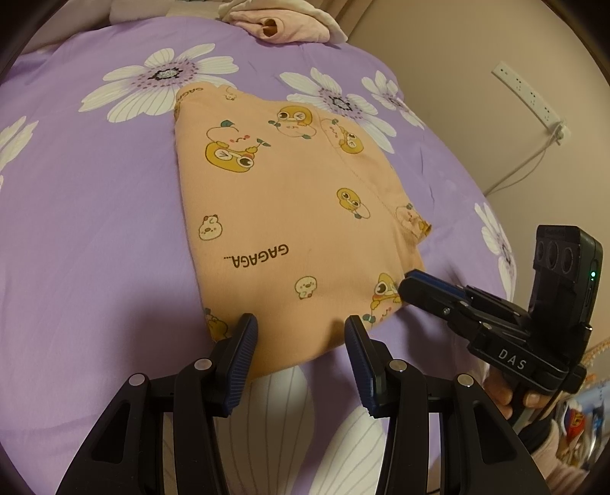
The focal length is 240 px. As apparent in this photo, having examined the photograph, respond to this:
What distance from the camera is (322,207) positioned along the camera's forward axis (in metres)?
0.147

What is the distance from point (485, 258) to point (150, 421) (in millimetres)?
433

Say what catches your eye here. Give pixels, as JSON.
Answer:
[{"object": "purple bedspread", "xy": [95, 228]}]

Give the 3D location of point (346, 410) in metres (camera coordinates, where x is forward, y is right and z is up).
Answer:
(0.119, 0.026, -0.088)

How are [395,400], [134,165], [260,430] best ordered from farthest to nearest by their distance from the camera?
[134,165], [260,430], [395,400]

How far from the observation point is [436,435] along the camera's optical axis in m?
0.126

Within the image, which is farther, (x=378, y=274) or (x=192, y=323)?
(x=378, y=274)

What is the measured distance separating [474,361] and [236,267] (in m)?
0.252

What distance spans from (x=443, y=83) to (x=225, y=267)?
1.198 meters

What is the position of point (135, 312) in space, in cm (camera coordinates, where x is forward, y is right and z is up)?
(9.9, -8.8, -2.7)

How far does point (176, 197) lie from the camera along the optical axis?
14.1 cm

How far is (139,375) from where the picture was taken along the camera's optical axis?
65 mm

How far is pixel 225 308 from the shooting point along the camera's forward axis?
0.112 m

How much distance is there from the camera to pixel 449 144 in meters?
0.793

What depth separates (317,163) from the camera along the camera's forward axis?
0.171 metres

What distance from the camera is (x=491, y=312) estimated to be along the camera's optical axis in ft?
0.497

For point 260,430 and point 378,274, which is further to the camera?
point 378,274
